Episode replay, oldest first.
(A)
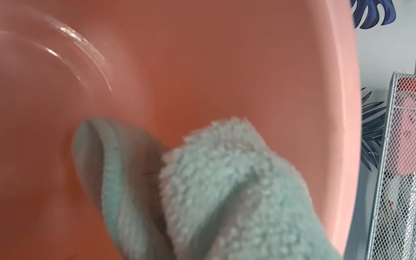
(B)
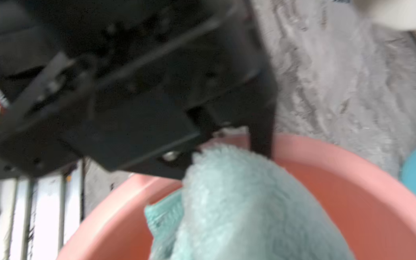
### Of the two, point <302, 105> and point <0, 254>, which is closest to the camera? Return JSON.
{"value": "point <0, 254>"}

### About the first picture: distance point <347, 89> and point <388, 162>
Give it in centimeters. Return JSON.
{"value_cm": 45.4}

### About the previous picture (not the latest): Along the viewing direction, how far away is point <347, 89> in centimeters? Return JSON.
{"value_cm": 9.2}

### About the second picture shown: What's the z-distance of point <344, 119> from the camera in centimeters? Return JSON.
{"value_cm": 46.8}

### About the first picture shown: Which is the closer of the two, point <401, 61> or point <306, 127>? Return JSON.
{"value": "point <306, 127>"}

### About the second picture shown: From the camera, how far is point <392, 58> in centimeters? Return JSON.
{"value_cm": 59.4}

